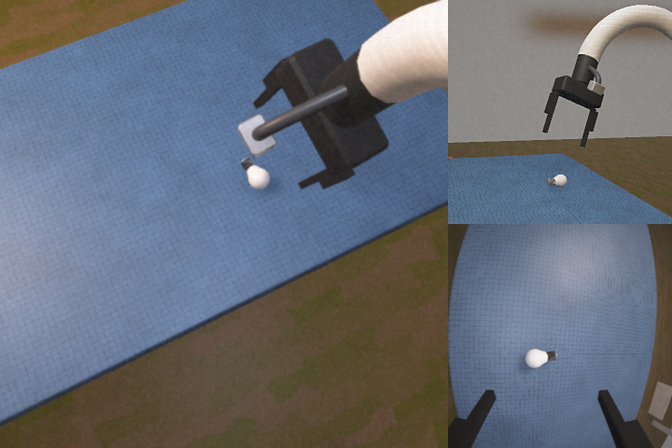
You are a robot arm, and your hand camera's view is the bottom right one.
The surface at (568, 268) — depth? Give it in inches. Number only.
10.1
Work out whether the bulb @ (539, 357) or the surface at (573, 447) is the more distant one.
surface at (573, 447)
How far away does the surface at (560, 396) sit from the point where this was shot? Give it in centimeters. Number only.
27.3
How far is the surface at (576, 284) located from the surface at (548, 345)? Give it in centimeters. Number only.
12.9
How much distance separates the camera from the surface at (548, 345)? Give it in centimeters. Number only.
25.5
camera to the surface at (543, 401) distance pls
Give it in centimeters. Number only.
26.0
